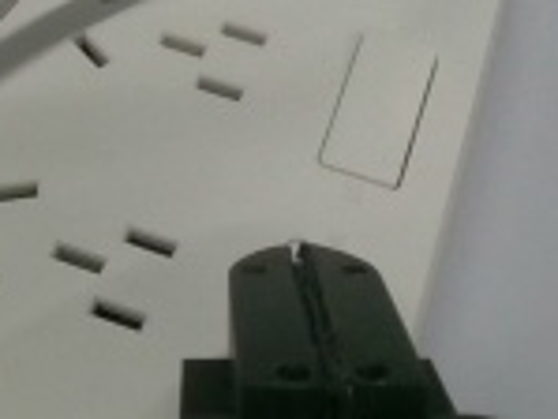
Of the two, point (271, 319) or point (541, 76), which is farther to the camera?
point (541, 76)

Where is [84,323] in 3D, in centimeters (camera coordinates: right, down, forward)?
(-2.8, 1.7, 11.5)

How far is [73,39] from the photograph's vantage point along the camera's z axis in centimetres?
14.1

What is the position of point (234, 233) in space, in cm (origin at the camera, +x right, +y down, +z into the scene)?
(-0.7, 0.4, 12.5)

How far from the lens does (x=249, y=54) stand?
143mm

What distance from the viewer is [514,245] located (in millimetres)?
159

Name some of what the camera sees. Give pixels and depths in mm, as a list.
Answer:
- white power strip (170, 222): 125 mm

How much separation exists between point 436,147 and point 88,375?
0.223 ft

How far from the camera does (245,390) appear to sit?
0.251 ft

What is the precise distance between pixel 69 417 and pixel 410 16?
0.305 ft

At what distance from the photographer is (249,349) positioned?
0.08m

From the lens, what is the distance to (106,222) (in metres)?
0.12

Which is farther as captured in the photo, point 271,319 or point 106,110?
point 106,110

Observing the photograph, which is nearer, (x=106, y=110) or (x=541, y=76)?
(x=106, y=110)

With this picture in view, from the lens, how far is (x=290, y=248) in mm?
124

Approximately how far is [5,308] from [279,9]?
0.07 m

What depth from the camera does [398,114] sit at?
0.14 m

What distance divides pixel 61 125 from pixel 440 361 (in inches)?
3.03
